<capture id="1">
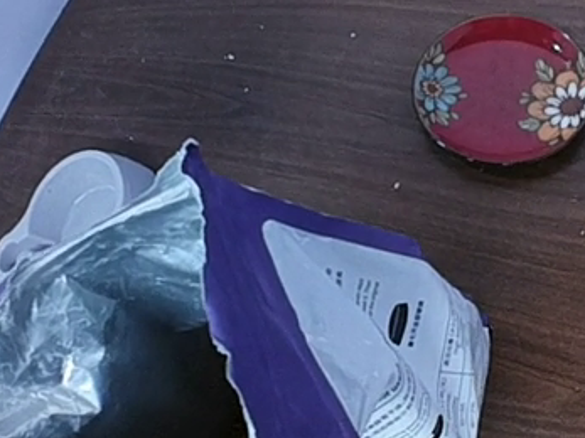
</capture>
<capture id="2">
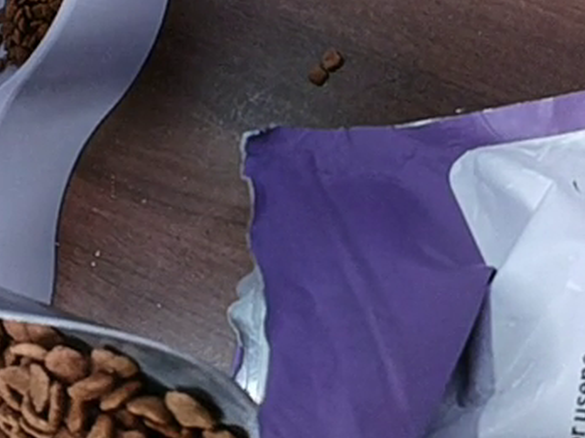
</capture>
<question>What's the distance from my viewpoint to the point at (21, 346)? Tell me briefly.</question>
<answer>I'd say 9.4 centimetres.</answer>
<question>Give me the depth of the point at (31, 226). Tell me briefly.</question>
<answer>Depth: 27.2 centimetres.</answer>
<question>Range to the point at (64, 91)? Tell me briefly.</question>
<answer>25.3 centimetres.</answer>
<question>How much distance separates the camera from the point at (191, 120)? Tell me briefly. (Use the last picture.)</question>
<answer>26.6 centimetres from the camera.</answer>
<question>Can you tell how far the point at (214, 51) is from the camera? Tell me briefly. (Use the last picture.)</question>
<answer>I'd say 26.4 centimetres.</answer>
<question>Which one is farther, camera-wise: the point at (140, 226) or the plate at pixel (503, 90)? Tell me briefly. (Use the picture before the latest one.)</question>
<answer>The plate at pixel (503, 90) is the more distant one.</answer>
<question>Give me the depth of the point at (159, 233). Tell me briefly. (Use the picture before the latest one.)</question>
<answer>19.3 centimetres, roughly.</answer>
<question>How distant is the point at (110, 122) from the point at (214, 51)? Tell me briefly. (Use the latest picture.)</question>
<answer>Looks like 6.6 centimetres.</answer>
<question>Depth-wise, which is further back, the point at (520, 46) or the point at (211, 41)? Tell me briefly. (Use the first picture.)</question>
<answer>The point at (211, 41) is further.</answer>
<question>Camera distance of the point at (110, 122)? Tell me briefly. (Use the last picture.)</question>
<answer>Close to 28.1 centimetres.</answer>
